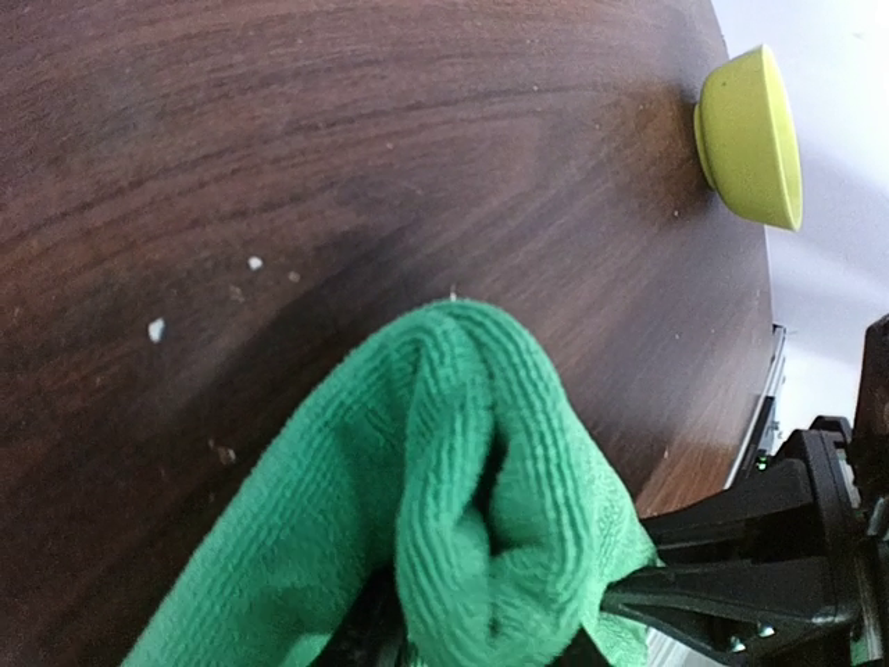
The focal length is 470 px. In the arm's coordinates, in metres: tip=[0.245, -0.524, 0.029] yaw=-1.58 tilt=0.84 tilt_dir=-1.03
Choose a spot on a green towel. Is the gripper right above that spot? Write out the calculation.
Green towel: pixel (366, 482)
Going straight down, the gripper lands at: (408, 560)
Gap right in the image: about -0.024 m
Gap up in the image: about 0.031 m
Image right, in the arm's axes = (cos(yaw), sin(yaw)) = (cos(-1.58), sin(-1.58)) = (-0.009, -1.000)
Image up, in the arm's axes = (-sin(yaw), cos(yaw)) = (1.000, -0.009)
Move = gap right * image right + gap up * image up = -0.024 * (-0.009, -1.000) + 0.031 * (1.000, -0.009) = (0.031, 0.024) m
New position = tip + move = (0.245, -0.524) + (0.031, 0.024) = (0.276, -0.500) m
Distance to move = sqrt(0.031^2 + 0.024^2) = 0.039 m
Lined up (within 0.02 m)? 0.039 >= 0.02, so no
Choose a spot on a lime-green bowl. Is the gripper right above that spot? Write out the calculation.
Lime-green bowl: pixel (745, 132)
Going straight down, the gripper lands at: (408, 560)
Gap right in the image: about 0.173 m
Gap up in the image: about 0.159 m
Image right, in the arm's axes = (cos(yaw), sin(yaw)) = (cos(-1.58), sin(-1.58)) = (-0.009, -1.000)
Image up, in the arm's axes = (-sin(yaw), cos(yaw)) = (1.000, -0.009)
Move = gap right * image right + gap up * image up = 0.173 * (-0.009, -1.000) + 0.159 * (1.000, -0.009) = (0.157, -0.174) m
New position = tip + move = (0.245, -0.524) + (0.157, -0.174) = (0.402, -0.698) m
Distance to move = sqrt(0.157^2 + (-0.174)^2) = 0.234 m
Lined up (within 0.02 m)? 0.234 >= 0.02, so no
